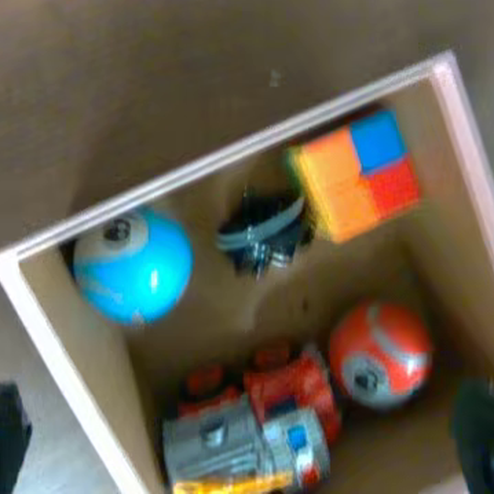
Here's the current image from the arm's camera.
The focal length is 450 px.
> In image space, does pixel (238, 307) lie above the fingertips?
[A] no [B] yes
B
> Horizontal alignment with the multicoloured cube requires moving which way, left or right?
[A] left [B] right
B
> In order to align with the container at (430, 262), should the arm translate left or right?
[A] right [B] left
A
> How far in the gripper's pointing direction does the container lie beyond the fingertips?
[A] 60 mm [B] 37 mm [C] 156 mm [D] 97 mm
C
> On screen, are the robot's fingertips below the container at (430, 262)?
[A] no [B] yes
B
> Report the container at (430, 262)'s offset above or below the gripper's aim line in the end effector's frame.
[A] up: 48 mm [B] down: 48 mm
B
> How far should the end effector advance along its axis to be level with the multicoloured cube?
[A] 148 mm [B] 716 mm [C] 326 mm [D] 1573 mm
A
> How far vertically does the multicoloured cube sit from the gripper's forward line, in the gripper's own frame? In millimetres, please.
up: 10 mm
